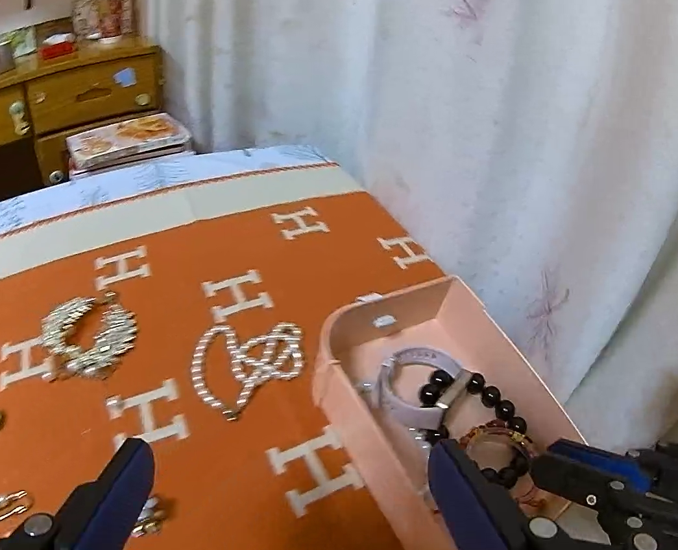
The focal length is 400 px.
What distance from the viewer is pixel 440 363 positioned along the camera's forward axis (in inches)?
10.71

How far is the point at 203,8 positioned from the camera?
644 mm

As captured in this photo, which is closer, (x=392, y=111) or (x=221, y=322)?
(x=221, y=322)

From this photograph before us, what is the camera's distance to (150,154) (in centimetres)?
72.7

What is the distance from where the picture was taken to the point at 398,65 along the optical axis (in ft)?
1.160

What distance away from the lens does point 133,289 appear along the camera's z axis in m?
0.288

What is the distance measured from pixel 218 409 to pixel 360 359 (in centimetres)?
10.4

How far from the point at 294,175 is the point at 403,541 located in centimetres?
39.7

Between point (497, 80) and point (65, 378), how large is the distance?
1.276 feet

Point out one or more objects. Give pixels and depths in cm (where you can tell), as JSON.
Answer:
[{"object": "silver necklace", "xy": [88, 335]}, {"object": "pink tray", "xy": [354, 419], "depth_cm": 20.8}, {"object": "pearl necklace", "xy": [247, 364]}]

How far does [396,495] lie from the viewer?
0.598 feet

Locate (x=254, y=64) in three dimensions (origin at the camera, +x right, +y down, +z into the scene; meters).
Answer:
(-0.132, -0.371, 0.613)

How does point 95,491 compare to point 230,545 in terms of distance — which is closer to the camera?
point 95,491

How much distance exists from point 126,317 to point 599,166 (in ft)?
1.173

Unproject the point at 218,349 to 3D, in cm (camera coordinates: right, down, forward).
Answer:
(-8.3, 5.1, 26.3)

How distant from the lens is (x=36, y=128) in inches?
28.92

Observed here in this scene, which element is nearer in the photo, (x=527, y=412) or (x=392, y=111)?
(x=527, y=412)

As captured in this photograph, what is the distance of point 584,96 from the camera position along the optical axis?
22.6cm
